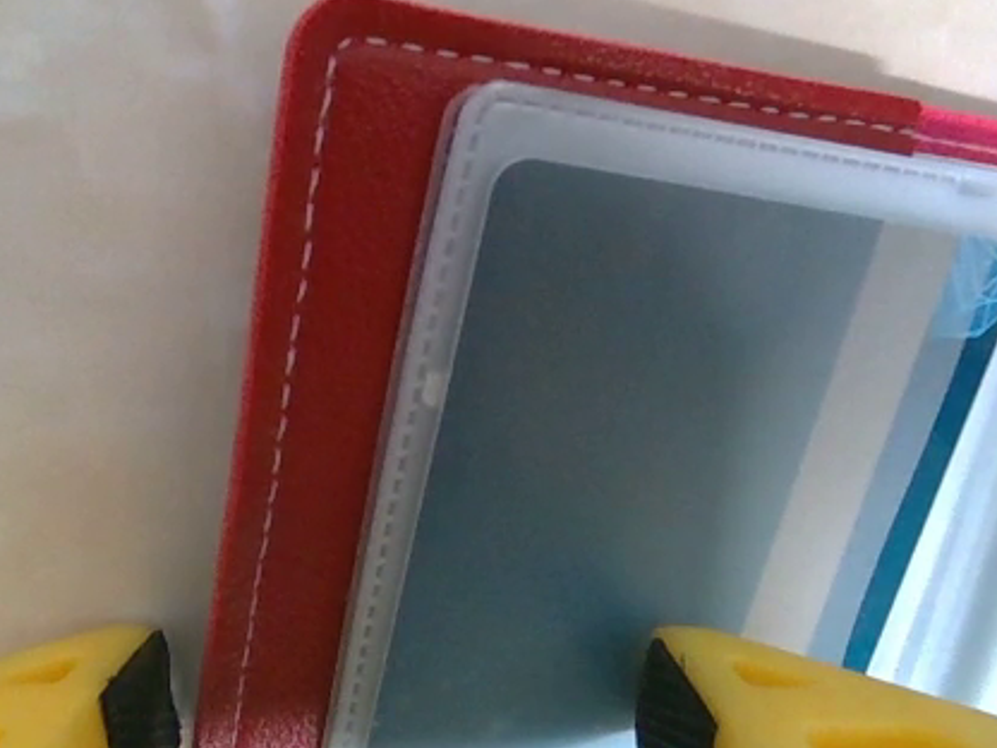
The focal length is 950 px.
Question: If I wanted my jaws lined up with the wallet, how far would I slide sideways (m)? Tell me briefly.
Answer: Estimate: 0.020 meters to the right.

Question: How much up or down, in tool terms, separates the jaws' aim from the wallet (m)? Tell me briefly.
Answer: 0.035 meters up in the wrist view.

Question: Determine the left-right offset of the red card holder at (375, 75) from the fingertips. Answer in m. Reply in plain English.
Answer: 0.003 meters to the left to line up with the red card holder.

